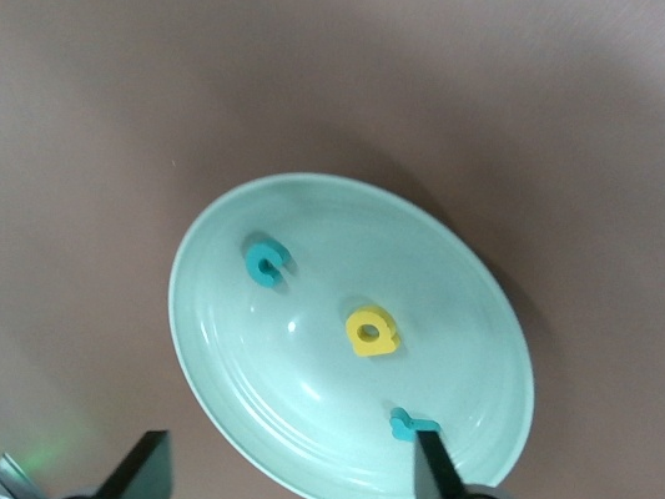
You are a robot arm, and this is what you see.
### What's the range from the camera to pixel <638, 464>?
8.8 inches

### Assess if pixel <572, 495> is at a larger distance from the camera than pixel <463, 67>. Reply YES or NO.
YES

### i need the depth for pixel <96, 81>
10.8 inches

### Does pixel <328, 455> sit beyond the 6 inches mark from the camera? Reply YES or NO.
YES

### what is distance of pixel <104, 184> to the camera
11.8 inches

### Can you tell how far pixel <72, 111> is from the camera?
11.4 inches

